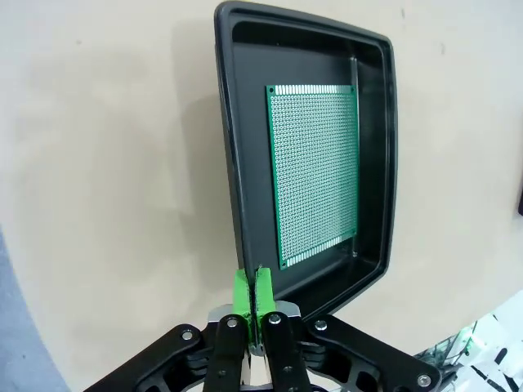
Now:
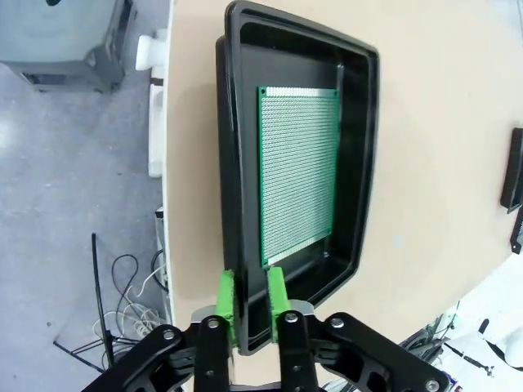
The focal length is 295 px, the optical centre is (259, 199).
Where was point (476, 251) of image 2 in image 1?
[483, 271]
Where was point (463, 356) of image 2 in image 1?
[487, 379]
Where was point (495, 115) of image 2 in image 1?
[501, 89]
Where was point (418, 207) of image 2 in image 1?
hidden
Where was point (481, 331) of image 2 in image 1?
[497, 362]
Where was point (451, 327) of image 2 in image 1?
[465, 353]
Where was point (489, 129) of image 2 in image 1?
[492, 106]
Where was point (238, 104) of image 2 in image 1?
moved
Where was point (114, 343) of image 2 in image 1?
hidden
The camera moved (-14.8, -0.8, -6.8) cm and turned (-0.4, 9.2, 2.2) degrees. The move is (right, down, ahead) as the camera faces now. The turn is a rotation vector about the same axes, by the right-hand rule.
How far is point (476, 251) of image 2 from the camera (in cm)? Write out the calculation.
Same point in image 1: (483, 271)
Lens distortion: too large to triangulate
Depth ≈ 47.8 cm
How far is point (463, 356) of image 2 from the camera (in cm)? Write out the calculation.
Same point in image 1: (487, 379)
Lens distortion: too large to triangulate
Depth ≈ 166.8 cm
